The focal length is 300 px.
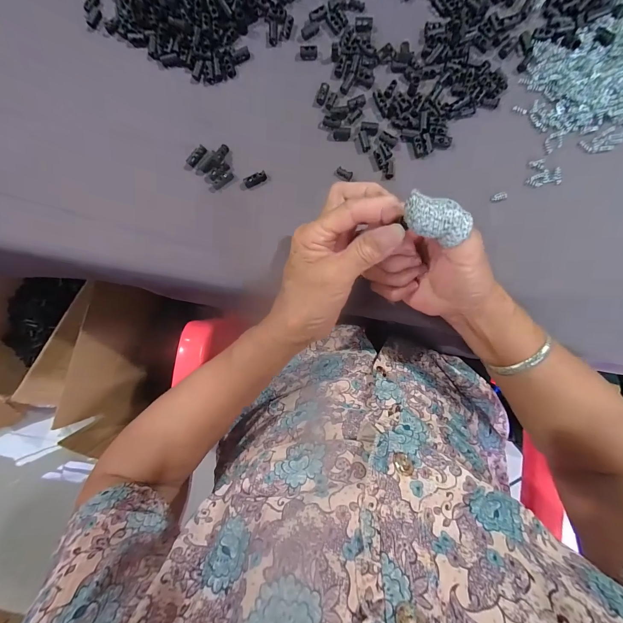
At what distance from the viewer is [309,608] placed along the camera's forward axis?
0.464ft

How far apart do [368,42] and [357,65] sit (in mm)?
30

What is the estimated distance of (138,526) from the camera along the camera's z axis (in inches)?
8.44

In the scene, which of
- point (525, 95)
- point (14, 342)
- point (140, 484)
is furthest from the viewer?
point (14, 342)

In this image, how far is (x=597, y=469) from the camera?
0.25m

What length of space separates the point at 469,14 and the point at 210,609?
1.701ft

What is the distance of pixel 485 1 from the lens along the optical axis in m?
0.30

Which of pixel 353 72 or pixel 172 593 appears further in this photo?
pixel 353 72

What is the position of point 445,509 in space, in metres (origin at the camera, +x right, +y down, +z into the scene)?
(0.088, 0.130, 0.195)

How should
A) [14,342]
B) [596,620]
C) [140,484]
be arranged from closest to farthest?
[596,620], [140,484], [14,342]

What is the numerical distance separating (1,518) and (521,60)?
1.84m

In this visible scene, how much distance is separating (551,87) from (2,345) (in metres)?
1.20

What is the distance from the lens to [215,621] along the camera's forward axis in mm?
149

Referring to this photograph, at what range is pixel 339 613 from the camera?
142mm

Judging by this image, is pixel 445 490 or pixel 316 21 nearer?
pixel 445 490

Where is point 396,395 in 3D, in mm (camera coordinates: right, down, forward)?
(81, 80, 282)

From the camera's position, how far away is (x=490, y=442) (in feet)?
1.07

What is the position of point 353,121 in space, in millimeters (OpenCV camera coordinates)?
(44, -198, 309)

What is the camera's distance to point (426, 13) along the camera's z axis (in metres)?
0.31

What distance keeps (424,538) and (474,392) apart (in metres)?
0.23

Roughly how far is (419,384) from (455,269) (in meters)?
0.15

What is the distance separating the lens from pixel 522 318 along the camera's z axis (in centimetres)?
23.7
